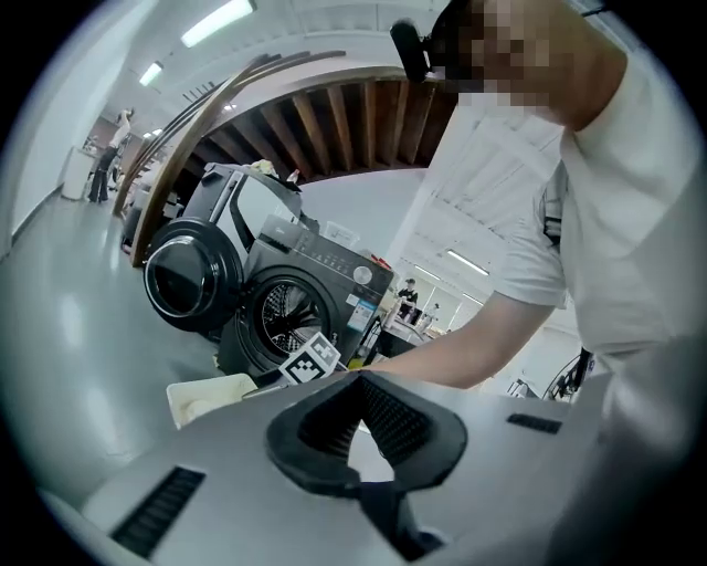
Work out how far the surface at (x=370, y=404) is from the camera's viewpoint. No need to be exact.
Answer: 9cm
Could you estimate how far the surface at (x=275, y=203) is from the camera? No need to be exact.
Answer: 84cm
Give an estimate of the distance between the surface at (x=370, y=404) and the surface at (x=229, y=346). No need to be exact.
Answer: 88cm
the depth at the surface at (x=280, y=227)? No need to be exact.
Answer: 64cm
What's the depth to the surface at (x=417, y=240)? No need to be exact.
Answer: 450cm
So is the surface at (x=386, y=187) further from the camera than 100cm, would you say? Answer yes or no.
Answer: yes
